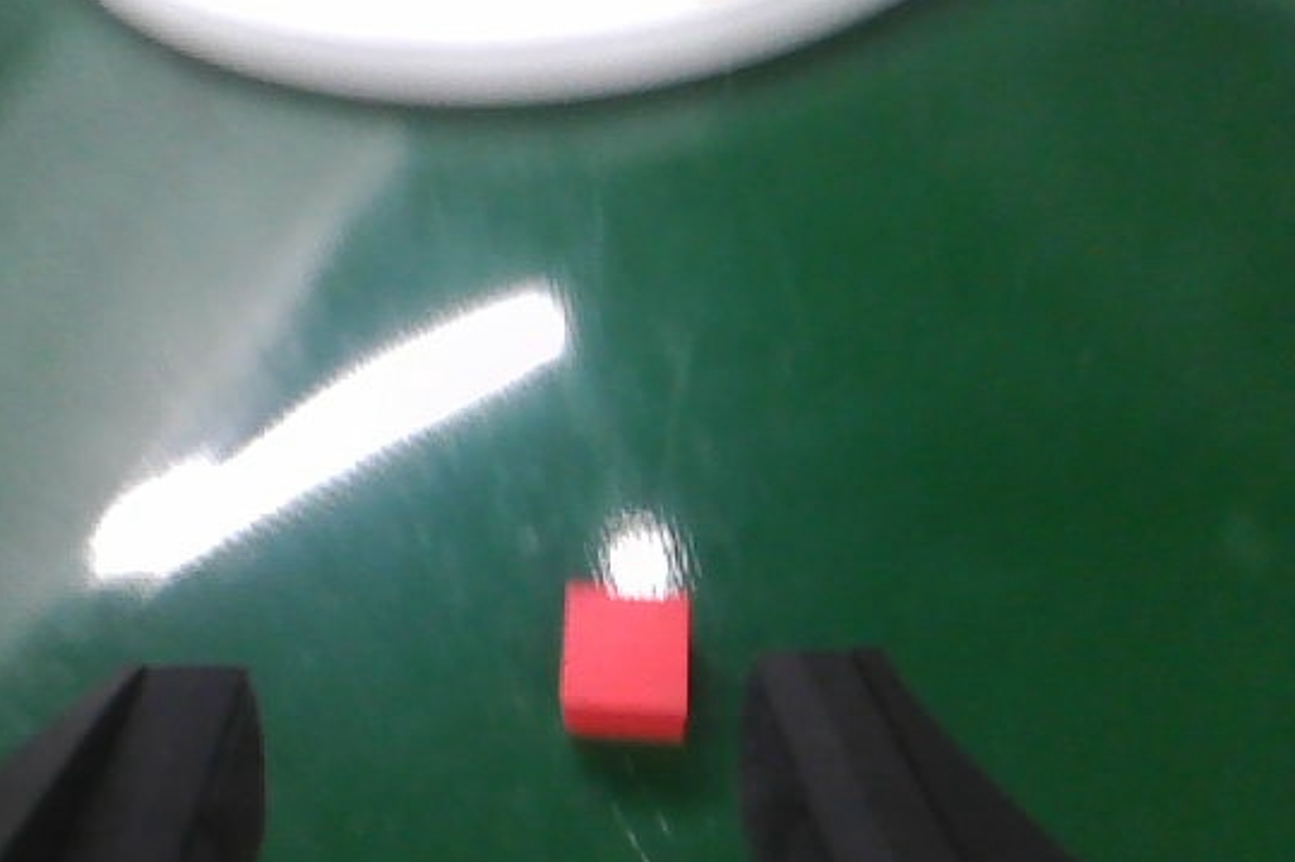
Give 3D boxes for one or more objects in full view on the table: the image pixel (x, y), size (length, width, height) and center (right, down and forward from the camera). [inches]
- red cube: [623, 678], [1.6, 1.4, 1.3], [-0.3, 2.8, 13.8] in

